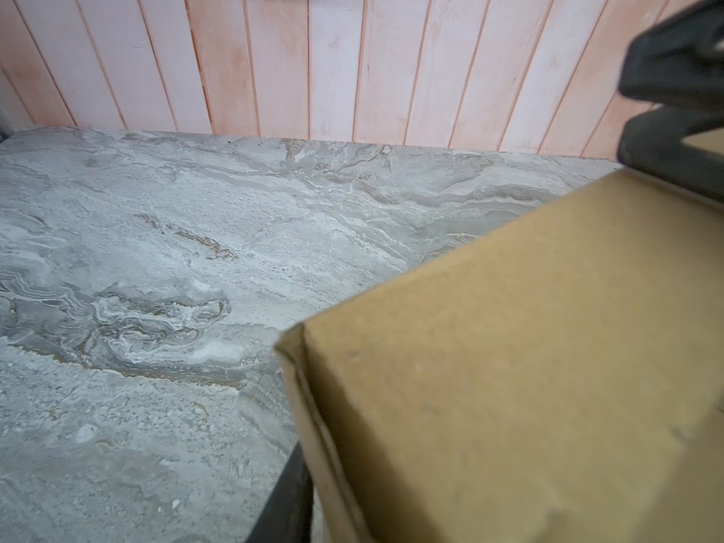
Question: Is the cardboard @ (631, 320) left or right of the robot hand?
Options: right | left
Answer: right

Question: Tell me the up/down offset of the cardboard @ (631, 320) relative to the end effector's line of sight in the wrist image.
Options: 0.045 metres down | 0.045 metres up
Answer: 0.045 metres up

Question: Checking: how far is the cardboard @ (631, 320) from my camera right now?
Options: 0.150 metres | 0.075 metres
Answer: 0.075 metres

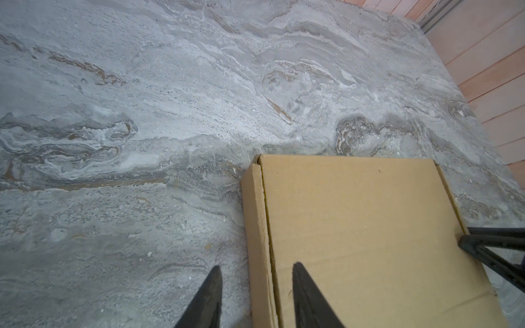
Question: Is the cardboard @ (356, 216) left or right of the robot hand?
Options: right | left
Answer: right

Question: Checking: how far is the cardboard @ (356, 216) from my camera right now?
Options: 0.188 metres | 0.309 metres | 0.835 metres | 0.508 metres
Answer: 0.188 metres

